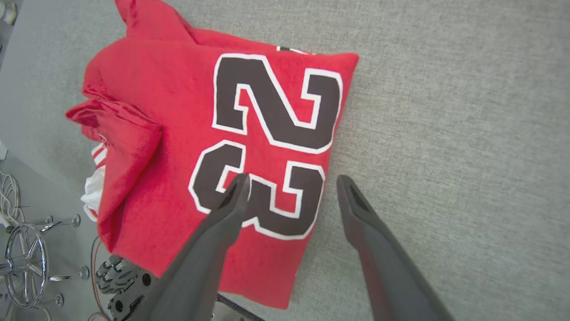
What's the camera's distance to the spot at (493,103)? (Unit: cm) ~11.2 centimetres
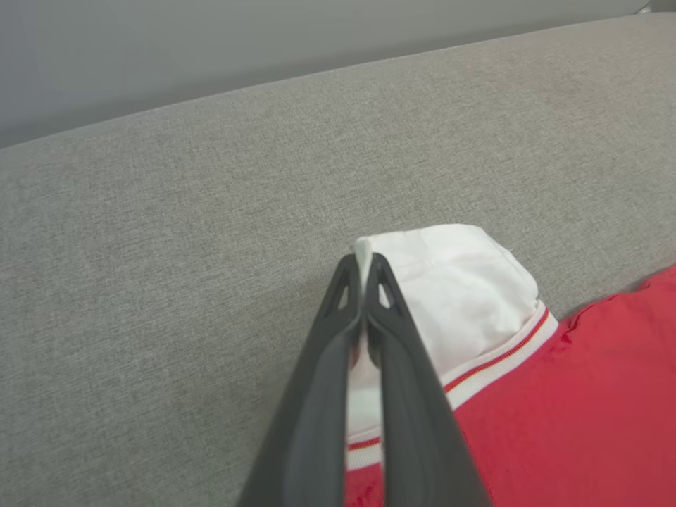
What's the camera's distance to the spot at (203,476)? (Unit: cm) ~15.6 centimetres
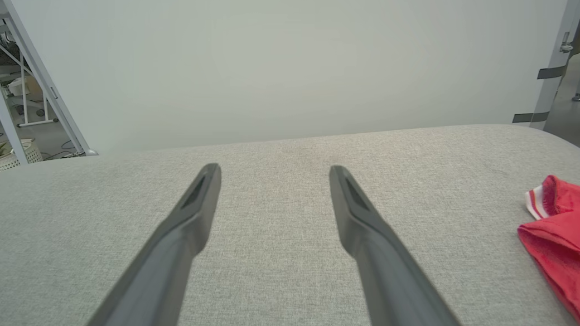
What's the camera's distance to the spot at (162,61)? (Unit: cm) ~61.8 centimetres
